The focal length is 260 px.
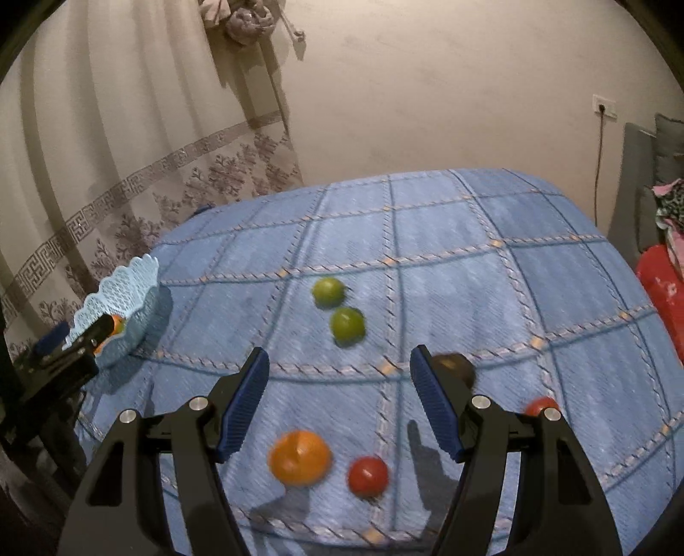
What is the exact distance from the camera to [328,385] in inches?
7.61

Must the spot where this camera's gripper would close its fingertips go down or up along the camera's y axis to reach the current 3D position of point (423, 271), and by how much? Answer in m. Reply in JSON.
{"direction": "up", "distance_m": 0.047}

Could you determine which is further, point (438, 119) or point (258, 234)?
point (438, 119)

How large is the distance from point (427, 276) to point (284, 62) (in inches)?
43.77

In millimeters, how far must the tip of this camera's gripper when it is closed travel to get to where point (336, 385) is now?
76

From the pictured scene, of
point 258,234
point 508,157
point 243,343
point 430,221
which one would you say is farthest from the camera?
point 508,157

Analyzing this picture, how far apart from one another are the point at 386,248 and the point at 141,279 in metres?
0.38

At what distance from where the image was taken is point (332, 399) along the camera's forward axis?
18.4cm

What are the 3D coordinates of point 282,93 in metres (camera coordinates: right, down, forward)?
(-0.247, -0.809, 0.898)

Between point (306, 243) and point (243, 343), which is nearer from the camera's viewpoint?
point (243, 343)

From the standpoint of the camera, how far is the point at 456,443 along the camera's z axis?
0.201ft

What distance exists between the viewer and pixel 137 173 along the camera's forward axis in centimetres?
41.1

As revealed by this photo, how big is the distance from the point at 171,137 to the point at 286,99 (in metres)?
0.60

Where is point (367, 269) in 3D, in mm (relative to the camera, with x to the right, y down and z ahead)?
(30, -14, 284)

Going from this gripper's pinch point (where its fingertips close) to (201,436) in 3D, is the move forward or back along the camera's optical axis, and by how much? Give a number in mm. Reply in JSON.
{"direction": "back", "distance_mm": 71}

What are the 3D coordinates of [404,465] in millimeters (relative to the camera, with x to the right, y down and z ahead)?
(41, 117, 135)

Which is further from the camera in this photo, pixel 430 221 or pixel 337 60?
pixel 337 60

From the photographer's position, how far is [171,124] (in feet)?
1.65

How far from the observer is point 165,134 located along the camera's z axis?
0.50 metres

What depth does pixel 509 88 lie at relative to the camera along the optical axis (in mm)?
673

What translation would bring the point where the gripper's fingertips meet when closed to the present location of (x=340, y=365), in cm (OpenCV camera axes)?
(-0.1, 3.0, 7.6)

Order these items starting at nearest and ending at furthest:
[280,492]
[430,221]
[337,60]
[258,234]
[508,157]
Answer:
[280,492] < [430,221] < [258,234] < [337,60] < [508,157]

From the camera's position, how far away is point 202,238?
0.44 meters

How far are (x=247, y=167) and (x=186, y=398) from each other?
914 mm

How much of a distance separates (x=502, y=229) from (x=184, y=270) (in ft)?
1.50

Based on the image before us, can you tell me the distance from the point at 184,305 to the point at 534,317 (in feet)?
1.29

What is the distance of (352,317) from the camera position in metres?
0.21
